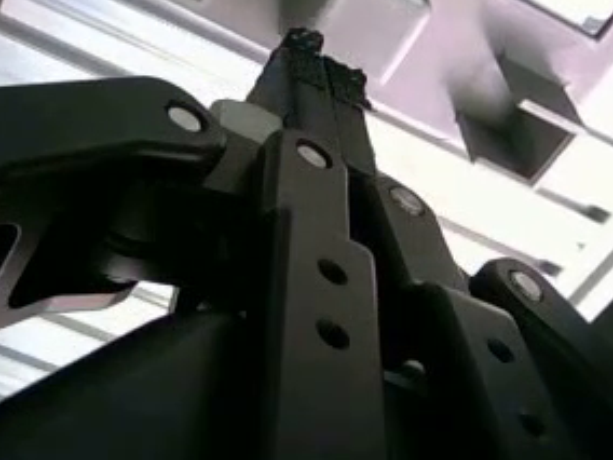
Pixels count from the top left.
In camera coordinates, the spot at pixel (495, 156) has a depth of 382 mm.
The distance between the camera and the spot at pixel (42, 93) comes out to 100 mm.
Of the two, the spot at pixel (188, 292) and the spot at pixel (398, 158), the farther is the spot at pixel (398, 158).
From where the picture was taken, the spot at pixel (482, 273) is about 123 mm away.
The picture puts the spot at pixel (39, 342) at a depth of 492 mm.
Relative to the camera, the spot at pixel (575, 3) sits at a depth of 357 mm.
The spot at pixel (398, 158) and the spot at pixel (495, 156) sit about 59 mm from each other.
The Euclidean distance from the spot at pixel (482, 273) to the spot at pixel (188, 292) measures 41 mm.
